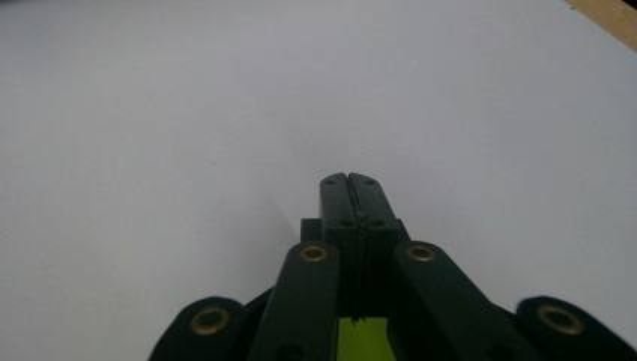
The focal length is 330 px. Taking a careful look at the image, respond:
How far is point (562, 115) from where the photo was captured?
7.09 inches

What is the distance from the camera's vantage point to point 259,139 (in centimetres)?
15.2

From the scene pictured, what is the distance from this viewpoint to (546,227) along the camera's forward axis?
14.7cm

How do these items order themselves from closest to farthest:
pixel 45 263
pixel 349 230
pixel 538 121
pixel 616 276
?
pixel 349 230 → pixel 45 263 → pixel 616 276 → pixel 538 121

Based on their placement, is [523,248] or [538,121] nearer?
[523,248]

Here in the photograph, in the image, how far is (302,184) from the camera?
0.144m

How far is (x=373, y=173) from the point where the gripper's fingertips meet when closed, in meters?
0.042

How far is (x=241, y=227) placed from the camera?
0.434 feet

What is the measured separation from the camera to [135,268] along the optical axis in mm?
121

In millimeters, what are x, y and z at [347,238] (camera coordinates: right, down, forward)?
(6, 13, 71)

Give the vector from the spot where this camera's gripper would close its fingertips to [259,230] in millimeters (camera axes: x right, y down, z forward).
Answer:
(-33, 14, 20)

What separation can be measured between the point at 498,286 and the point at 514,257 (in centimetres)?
1.6

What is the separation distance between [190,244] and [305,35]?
130 mm

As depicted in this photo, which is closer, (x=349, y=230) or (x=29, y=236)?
(x=349, y=230)

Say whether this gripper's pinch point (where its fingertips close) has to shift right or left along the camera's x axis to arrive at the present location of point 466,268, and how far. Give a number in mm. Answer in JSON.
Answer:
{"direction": "right", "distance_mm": 53}

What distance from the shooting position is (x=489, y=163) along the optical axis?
16.0 centimetres

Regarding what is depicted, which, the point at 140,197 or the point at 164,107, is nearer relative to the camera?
the point at 140,197

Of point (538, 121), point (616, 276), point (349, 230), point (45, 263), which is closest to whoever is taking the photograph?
point (349, 230)

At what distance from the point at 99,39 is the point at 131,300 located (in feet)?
0.442

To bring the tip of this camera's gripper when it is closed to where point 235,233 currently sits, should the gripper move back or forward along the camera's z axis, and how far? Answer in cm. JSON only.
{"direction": "forward", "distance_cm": 1.8}

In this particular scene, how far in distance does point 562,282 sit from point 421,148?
0.269 ft

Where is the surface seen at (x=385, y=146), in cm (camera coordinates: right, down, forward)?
(3.3, -1.6, 15.8)

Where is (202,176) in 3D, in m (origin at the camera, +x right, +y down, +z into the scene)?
(-0.050, -0.002, 0.140)

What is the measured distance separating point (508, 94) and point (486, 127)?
31 millimetres

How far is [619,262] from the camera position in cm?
14.3

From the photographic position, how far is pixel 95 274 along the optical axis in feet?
0.388

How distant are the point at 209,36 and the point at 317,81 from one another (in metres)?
0.065
